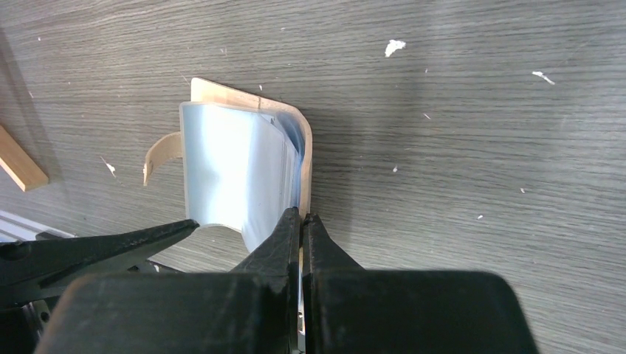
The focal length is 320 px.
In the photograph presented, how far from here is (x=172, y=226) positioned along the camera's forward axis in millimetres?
170

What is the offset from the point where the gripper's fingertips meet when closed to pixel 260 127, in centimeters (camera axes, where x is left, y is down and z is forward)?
(2.7, -5.0, 4.4)

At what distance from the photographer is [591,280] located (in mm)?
151

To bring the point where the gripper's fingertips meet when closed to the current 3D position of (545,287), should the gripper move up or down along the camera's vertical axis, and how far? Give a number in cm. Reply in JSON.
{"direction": "down", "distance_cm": 3.6}

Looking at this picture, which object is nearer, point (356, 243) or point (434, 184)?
point (434, 184)

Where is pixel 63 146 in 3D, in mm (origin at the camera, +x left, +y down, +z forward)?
(254, -36, 328)

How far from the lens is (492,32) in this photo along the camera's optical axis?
0.135 meters

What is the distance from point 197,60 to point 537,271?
0.234 m

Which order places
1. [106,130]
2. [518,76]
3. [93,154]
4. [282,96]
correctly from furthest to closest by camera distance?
1. [93,154]
2. [106,130]
3. [282,96]
4. [518,76]

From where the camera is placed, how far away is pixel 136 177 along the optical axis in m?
0.288

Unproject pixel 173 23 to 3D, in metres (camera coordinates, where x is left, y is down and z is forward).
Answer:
(0.090, -0.105, 0.210)

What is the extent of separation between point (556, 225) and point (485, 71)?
0.080 metres

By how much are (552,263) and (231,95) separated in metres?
0.202

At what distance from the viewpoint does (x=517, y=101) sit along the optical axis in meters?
0.140

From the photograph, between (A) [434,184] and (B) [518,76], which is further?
(A) [434,184]

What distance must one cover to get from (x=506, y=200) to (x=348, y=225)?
0.088 metres

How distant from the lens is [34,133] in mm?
346

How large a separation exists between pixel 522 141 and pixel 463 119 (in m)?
0.027

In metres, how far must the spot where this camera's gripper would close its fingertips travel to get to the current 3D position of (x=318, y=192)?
0.057

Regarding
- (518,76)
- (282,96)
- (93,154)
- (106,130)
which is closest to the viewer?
(518,76)

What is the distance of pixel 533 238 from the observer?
156 millimetres

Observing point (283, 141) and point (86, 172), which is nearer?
point (283, 141)

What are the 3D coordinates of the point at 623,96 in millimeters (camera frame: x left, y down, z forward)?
(-123, -33, 124)

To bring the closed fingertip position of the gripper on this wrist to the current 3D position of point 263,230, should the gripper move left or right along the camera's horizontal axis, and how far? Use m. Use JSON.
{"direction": "left", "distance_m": 0.027}

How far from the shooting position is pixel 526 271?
16.3cm

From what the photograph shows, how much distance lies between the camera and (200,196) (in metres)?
0.226

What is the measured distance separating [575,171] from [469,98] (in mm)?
55
